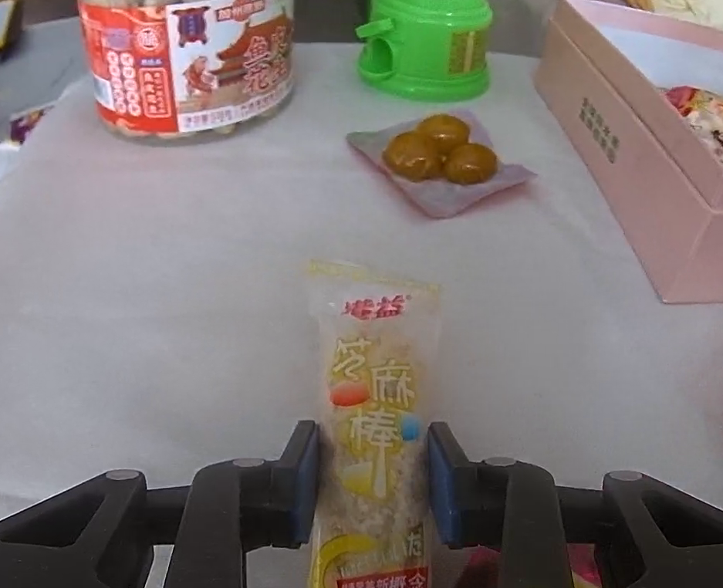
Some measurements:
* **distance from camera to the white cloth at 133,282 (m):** 0.21
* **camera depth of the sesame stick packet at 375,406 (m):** 0.14
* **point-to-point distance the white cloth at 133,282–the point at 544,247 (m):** 0.17
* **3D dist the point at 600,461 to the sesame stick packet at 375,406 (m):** 0.09
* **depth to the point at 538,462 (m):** 0.17
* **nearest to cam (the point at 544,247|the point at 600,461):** point at 600,461
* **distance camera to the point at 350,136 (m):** 0.29
